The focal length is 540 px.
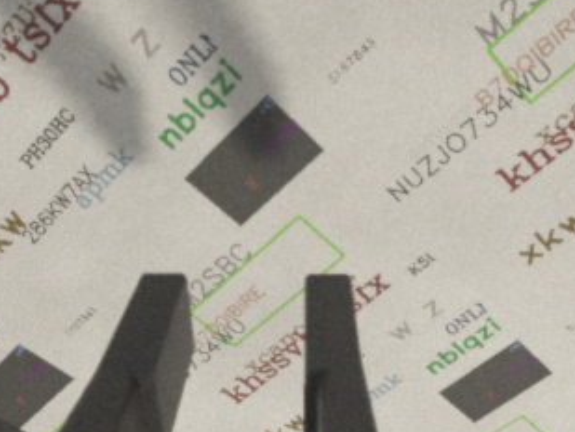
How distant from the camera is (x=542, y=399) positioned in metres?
0.155

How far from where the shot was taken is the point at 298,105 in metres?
0.115

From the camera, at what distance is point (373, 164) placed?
0.398 feet

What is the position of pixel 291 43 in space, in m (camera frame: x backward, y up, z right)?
(-0.109, 0.035, 0.001)

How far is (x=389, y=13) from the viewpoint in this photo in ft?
0.350

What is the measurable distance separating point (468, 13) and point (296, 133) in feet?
0.137

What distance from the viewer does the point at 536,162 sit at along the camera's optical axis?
12.1cm

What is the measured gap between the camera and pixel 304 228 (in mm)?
129

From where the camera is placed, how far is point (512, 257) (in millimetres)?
133

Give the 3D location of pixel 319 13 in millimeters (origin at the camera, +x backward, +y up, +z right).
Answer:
(-107, 40, 6)

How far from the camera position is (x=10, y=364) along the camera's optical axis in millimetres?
147

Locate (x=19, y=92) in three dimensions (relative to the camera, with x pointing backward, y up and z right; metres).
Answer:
(-0.114, 0.026, -0.055)

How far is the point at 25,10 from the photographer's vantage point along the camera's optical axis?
10.6cm
